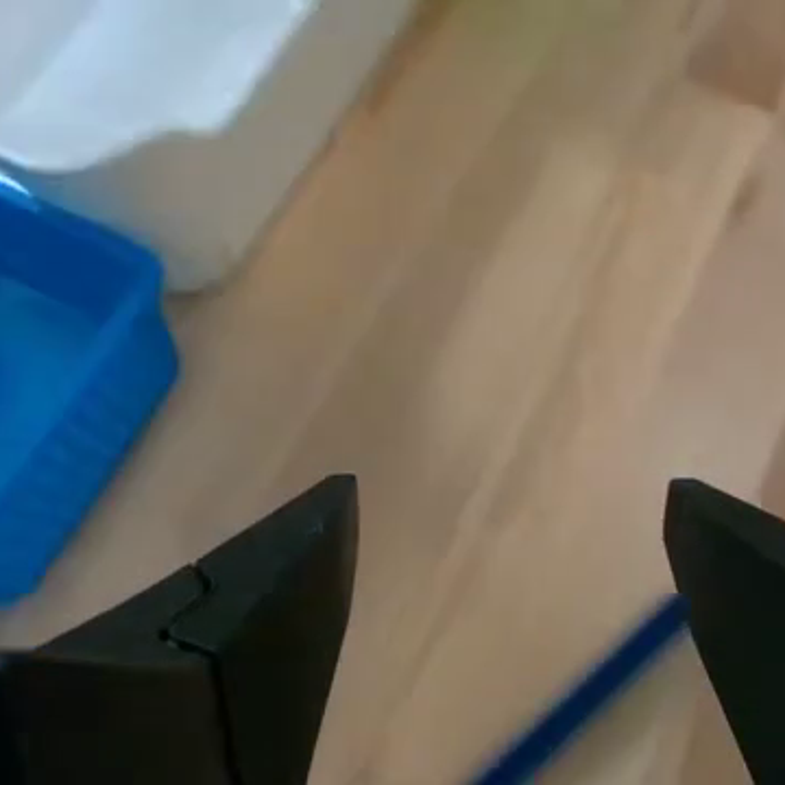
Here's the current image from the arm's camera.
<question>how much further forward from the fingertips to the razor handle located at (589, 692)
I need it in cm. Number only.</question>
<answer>5.8</answer>
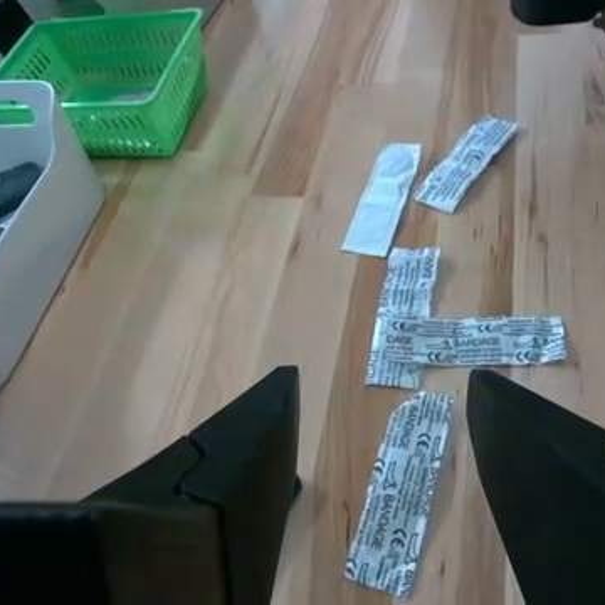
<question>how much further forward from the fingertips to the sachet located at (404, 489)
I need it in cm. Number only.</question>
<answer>10.1</answer>
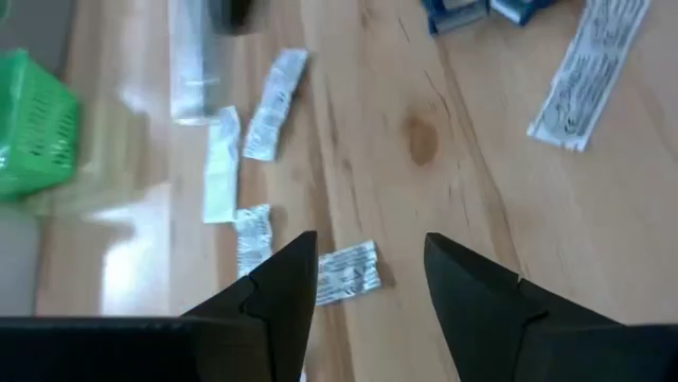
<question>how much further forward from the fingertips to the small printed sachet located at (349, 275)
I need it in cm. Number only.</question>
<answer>7.8</answer>
